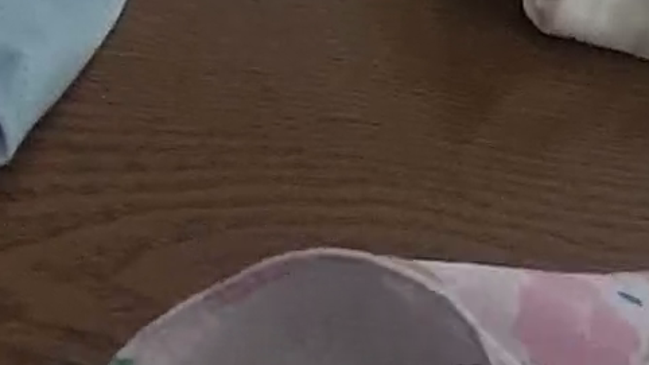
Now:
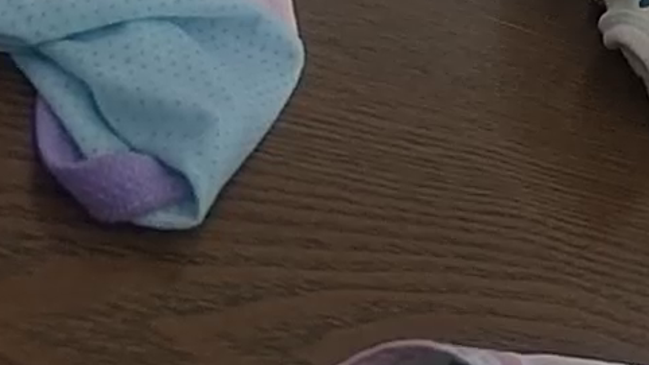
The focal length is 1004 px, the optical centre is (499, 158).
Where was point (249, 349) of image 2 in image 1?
[67, 279]
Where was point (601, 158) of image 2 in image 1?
[451, 54]
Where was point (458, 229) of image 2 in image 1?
[291, 139]
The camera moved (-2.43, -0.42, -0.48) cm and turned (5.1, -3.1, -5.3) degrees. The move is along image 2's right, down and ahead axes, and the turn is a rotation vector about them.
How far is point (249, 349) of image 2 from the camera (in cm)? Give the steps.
Match in image 1: (67, 279)
Lens distortion: too large to triangulate
Depth by eye ≈ 16.3 cm
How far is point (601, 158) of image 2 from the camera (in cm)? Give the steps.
Match in image 1: (451, 54)
Lens distortion: small
With the camera's turn undone = (451, 54) rotated by (-5.1, 3.1, 5.3) degrees = (511, 142)
Parallax in x = 511 - 601 = -90 px
Pixels from centre = 511 - 499 = 12 px
Depth = (focal length × move right - pixels from centre × move ahead) / parallax = (1004 × (-2.43) - 12 × (-0.48)) / (-90) = (-2439.72 - (-5.76)) / (-90) = -2433.96 / (-90) = 27.0 cm
